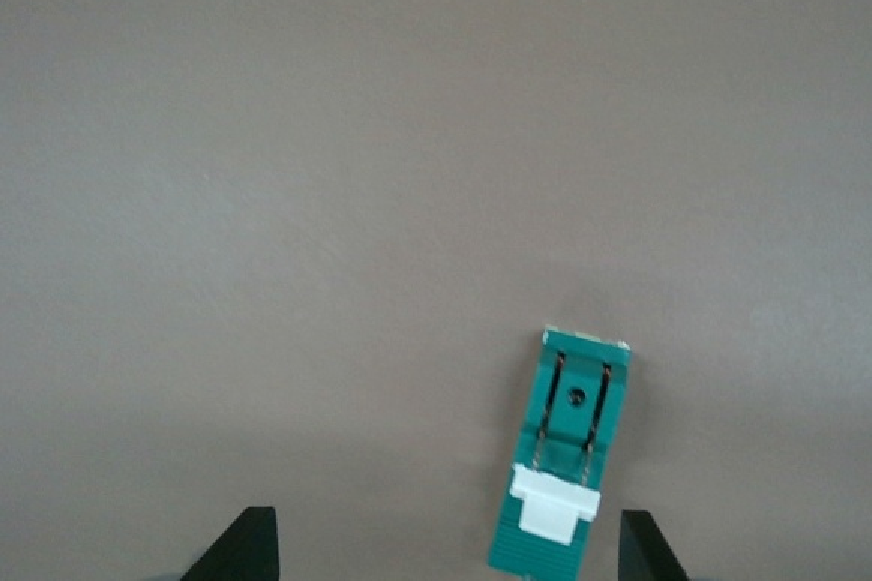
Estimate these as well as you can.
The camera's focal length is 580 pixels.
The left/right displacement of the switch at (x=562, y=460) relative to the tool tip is 1.8 inches to the right.
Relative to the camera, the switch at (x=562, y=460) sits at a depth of 10.3 inches.
